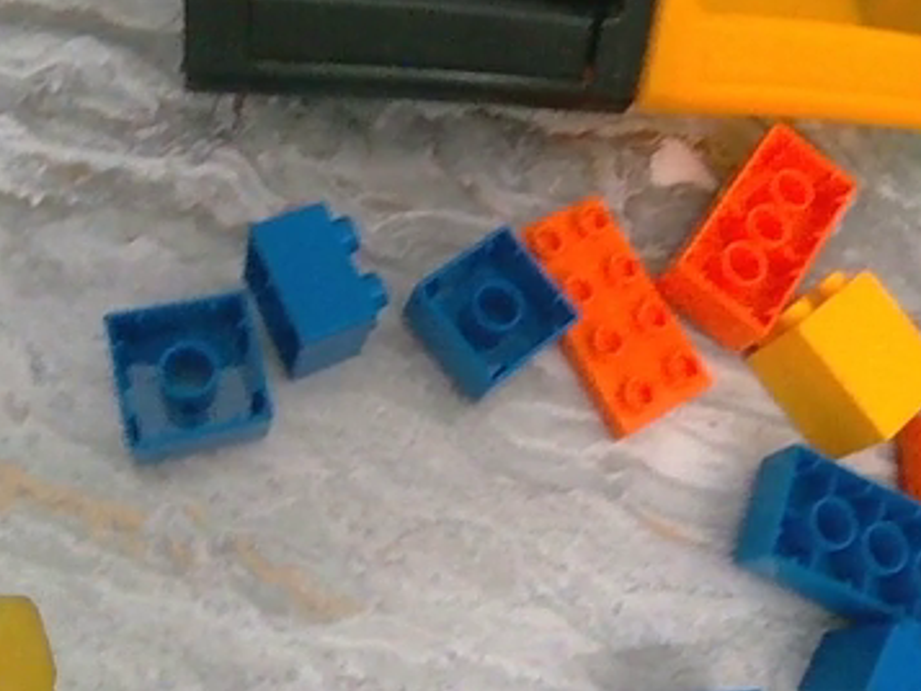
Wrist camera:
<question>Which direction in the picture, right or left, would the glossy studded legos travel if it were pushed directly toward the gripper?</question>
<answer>Left</answer>
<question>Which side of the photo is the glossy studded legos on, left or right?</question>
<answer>Right</answer>
